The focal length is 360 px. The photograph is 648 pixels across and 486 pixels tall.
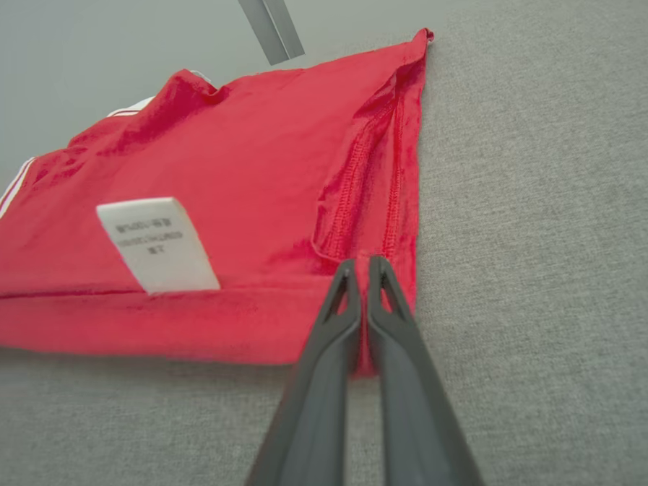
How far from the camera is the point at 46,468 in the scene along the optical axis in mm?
181

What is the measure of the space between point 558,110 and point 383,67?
0.129 m

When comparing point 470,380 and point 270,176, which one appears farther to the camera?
point 270,176

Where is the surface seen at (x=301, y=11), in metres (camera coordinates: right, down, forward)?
(-0.039, -0.410, 0.627)

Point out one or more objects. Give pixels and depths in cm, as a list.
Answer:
- label [158,245]: 16.2 cm

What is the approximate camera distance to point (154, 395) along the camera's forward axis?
0.585 feet

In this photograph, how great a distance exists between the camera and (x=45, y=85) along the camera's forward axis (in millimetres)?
780

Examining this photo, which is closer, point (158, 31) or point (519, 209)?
point (519, 209)

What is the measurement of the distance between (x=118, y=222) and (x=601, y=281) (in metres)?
0.197

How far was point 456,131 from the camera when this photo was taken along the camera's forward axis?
208 millimetres

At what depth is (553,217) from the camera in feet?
0.500

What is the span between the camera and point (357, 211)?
18.7 cm

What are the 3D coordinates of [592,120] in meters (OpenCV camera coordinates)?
(0.144, -0.066, 0.177)

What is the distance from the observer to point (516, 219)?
6.25 inches

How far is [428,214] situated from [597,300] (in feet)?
0.264

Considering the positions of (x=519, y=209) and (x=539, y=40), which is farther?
(x=539, y=40)

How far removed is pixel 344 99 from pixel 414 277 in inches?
6.35

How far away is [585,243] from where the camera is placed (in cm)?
14.1
